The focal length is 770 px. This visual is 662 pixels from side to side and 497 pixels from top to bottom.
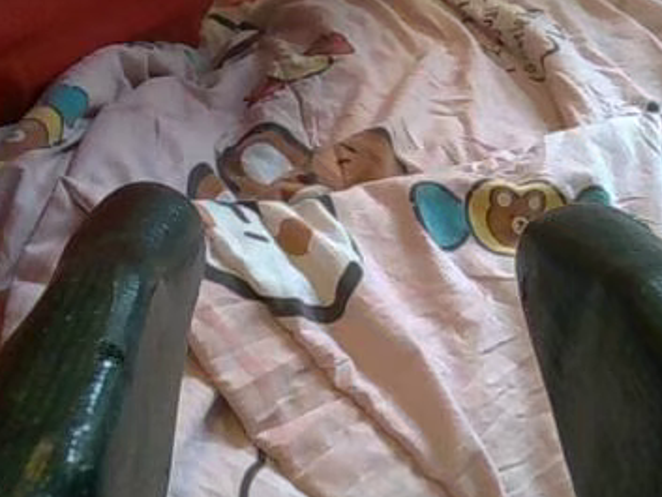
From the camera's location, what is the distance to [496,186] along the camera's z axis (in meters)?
0.529

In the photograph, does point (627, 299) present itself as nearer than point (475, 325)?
Yes

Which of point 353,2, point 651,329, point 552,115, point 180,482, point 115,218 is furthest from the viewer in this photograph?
point 353,2

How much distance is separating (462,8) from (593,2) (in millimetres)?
173

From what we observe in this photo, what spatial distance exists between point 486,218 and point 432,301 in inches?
3.45

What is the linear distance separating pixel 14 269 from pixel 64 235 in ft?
0.094

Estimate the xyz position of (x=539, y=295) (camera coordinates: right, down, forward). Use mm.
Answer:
(27, 6, 101)

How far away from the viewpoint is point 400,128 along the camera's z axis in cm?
61.1

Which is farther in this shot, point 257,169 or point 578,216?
point 257,169

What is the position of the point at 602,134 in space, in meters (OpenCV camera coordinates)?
(0.214, -0.091, 0.598)

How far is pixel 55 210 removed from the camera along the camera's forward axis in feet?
1.226

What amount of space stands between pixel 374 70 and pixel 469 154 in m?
0.140

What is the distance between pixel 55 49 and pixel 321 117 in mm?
217

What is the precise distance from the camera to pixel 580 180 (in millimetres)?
548

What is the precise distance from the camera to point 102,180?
0.453m

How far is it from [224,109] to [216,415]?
341 millimetres

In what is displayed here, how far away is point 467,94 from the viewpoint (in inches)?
26.41

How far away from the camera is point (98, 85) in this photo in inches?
22.19

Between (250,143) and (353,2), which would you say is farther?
(353,2)

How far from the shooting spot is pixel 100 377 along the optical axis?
0.063 meters

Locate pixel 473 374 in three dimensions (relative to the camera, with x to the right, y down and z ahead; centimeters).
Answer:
(8.1, 7.1, 44.1)

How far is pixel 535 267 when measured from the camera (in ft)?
0.332

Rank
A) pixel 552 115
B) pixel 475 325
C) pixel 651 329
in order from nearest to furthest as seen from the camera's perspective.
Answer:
1. pixel 651 329
2. pixel 475 325
3. pixel 552 115
